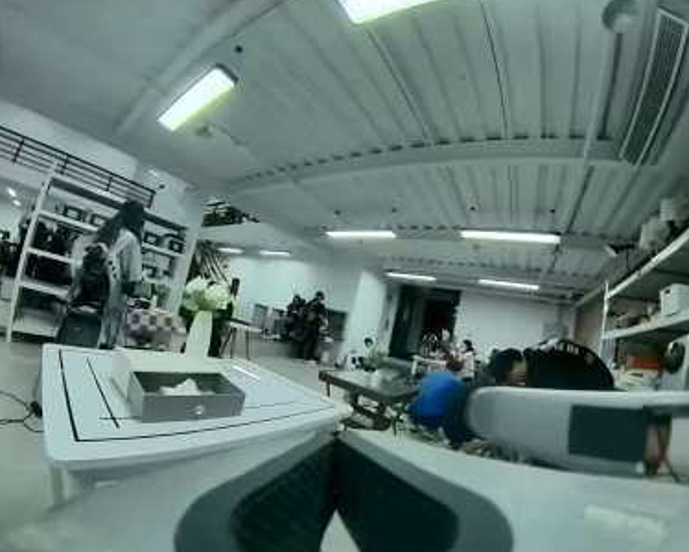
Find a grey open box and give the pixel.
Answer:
[186, 394]

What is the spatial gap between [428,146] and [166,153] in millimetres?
3409

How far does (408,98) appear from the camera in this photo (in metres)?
1.97

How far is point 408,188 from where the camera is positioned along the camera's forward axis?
10.927 feet

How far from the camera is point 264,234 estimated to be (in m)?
4.77

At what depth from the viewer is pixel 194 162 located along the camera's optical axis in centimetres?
362.8

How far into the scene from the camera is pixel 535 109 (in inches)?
67.73

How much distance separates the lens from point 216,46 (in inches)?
65.97

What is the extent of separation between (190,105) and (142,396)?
2.42 meters

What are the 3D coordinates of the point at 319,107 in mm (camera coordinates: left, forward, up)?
(206, 2292, 1519)

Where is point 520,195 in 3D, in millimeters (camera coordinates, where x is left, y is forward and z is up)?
(-2025, 2897, 933)

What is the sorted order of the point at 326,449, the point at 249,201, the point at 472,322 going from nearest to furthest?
the point at 326,449
the point at 249,201
the point at 472,322

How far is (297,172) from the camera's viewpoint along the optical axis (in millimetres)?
3381

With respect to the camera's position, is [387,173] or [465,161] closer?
[465,161]

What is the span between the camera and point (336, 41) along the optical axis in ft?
5.21

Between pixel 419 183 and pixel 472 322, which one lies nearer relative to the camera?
pixel 419 183

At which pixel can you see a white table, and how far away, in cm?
(100, 429), 32.0 cm

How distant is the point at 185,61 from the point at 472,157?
8.108 feet

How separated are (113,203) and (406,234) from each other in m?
4.17
